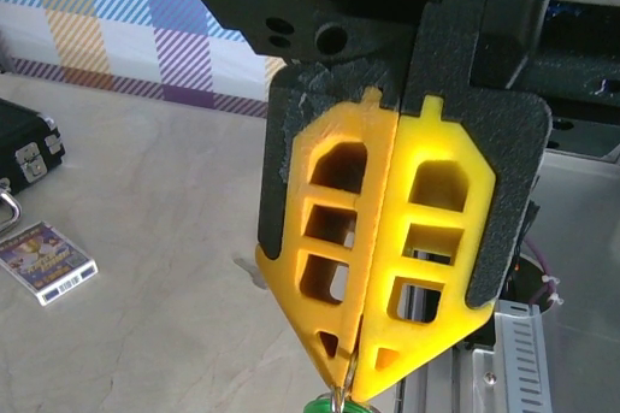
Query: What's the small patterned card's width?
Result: 6.0 cm
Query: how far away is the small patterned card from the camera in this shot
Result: 45.4 cm
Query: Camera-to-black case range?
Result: 50.1 cm
